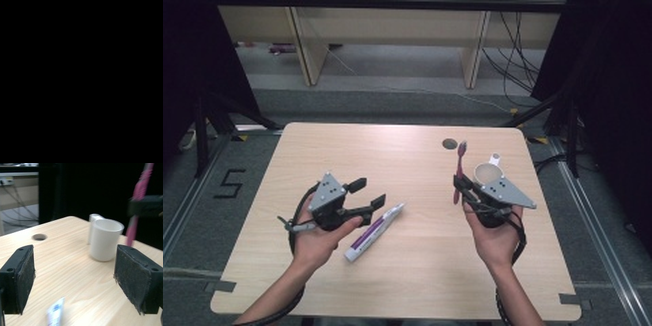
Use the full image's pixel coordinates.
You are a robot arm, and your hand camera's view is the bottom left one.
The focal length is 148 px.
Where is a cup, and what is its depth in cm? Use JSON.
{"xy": [105, 239], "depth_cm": 36.2}
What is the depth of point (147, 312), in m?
0.073
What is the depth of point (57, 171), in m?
1.279
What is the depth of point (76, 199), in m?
1.309
